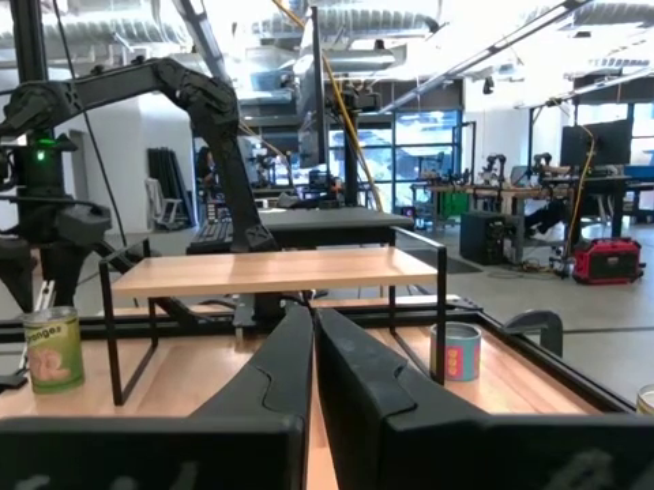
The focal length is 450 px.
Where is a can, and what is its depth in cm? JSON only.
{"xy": [52, 331], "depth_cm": 56.9}
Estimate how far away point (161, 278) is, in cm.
56.1
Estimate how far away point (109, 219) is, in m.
0.58
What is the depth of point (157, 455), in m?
0.04
